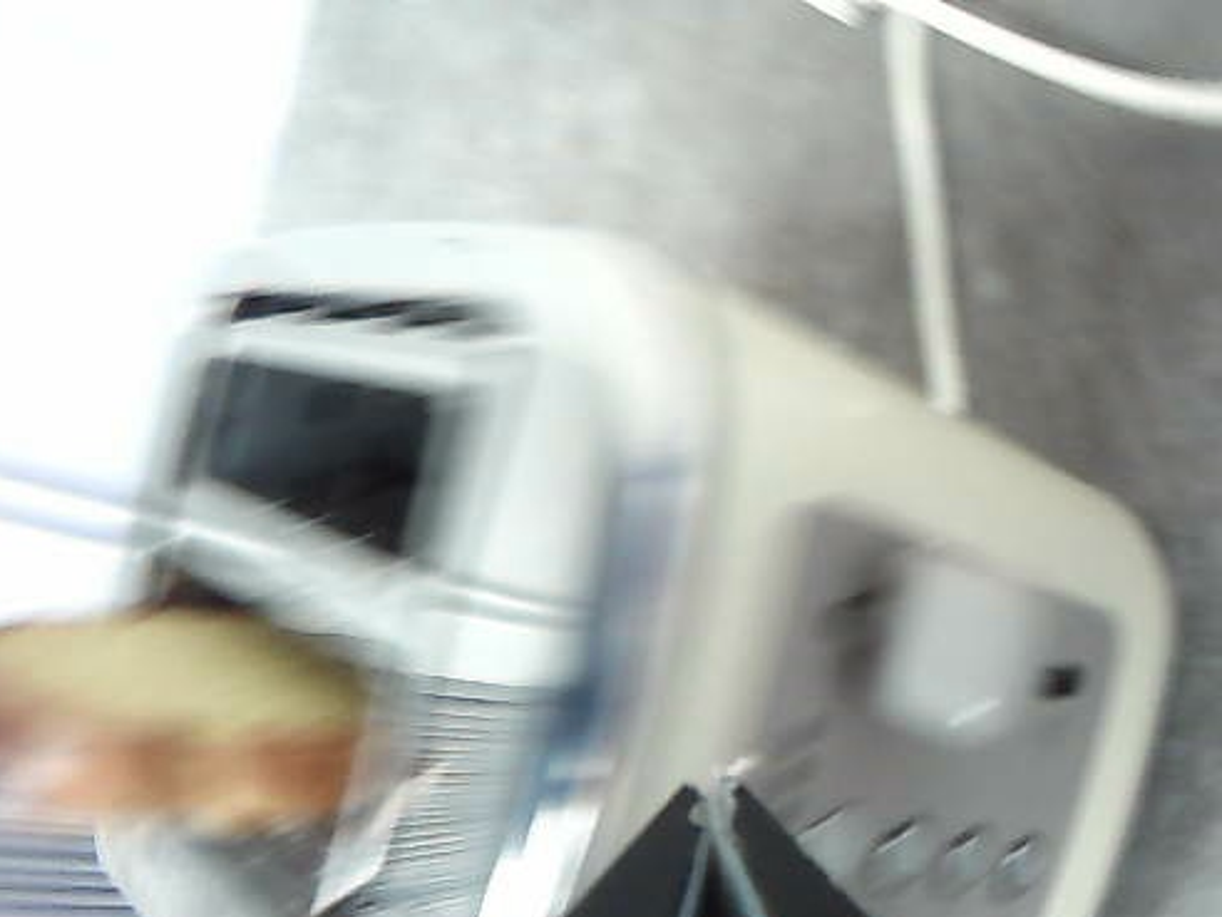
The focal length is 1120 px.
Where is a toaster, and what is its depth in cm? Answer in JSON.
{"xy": [634, 545], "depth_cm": 16.4}
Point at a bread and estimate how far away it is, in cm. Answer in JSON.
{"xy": [202, 719], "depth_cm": 20.9}
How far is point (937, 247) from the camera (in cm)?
37.1
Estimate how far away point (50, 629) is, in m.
0.23
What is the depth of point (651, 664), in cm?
16.3
